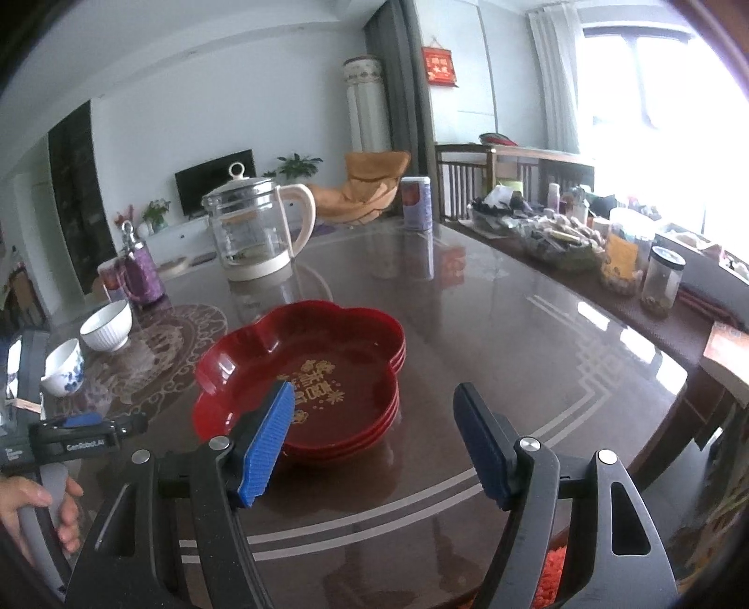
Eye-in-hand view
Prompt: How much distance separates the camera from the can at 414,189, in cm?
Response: Approximately 59.0 cm.

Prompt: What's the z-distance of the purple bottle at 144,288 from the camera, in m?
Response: Close to 0.465 m.

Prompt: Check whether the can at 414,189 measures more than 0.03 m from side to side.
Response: Yes

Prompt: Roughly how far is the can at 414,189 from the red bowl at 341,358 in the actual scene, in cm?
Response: Roughly 46.5 cm in a straight line.

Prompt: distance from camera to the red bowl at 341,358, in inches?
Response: It's roughly 10.5 in from the lens.

